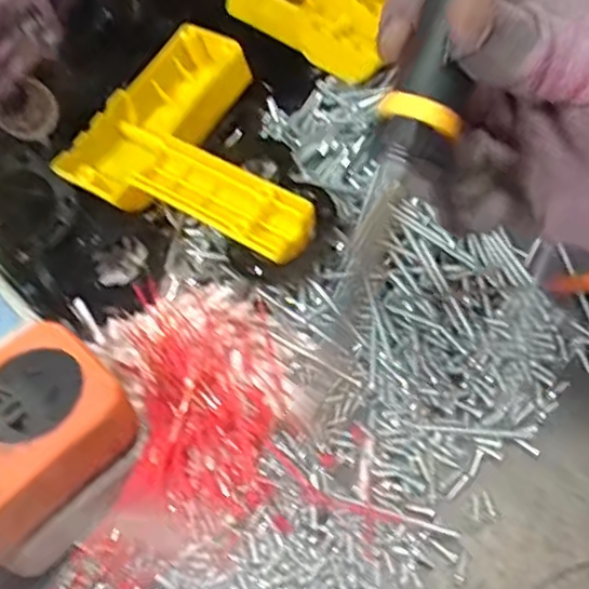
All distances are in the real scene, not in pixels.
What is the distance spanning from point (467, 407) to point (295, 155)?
164 mm

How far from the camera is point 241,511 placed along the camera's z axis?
31.1cm

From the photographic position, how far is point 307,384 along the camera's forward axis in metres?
0.345

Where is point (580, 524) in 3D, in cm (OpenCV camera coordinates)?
(12.3, 9.9, 30.7)

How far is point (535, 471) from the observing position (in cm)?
32.0

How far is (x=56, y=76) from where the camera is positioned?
468 millimetres

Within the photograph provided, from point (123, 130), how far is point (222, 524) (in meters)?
0.230

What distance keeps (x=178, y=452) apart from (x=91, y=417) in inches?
1.81

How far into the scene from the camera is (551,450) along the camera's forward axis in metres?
0.324

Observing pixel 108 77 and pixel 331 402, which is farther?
pixel 108 77

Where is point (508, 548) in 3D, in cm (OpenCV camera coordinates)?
(9.1, 10.8, 30.5)

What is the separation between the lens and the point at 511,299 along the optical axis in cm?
36.3

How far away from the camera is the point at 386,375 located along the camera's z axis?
1.134 ft

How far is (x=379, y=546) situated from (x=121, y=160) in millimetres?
255

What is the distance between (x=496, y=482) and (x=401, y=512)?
1.79 inches

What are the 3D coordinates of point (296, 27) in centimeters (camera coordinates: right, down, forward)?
(0.1, -16.2, 43.0)

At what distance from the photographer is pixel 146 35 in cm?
47.0

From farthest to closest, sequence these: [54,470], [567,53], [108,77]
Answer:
[108,77], [54,470], [567,53]

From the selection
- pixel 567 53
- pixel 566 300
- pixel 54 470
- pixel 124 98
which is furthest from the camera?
pixel 124 98

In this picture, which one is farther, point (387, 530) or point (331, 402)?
point (331, 402)

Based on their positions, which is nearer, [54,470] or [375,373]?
[54,470]

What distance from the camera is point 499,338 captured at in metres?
0.354

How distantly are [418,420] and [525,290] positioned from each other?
9.1 cm
